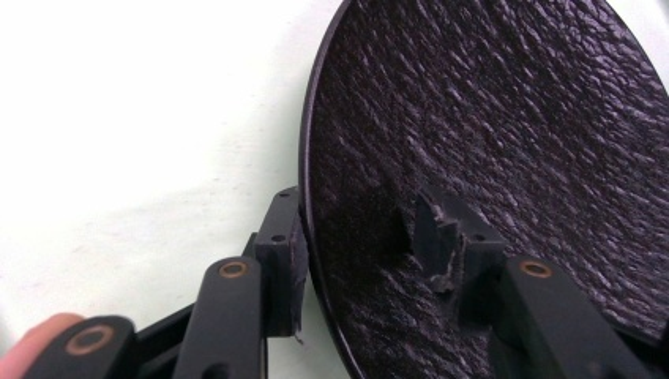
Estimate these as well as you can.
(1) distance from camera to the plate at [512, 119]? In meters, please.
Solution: approx. 0.148 m
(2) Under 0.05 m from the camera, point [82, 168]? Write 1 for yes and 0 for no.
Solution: 0
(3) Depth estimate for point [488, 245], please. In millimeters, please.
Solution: approx. 69 mm
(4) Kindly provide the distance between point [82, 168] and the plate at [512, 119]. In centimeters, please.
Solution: approx. 16.3 cm
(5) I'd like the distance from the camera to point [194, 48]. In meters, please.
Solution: approx. 0.122 m
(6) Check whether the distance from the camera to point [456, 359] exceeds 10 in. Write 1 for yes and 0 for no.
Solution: 0
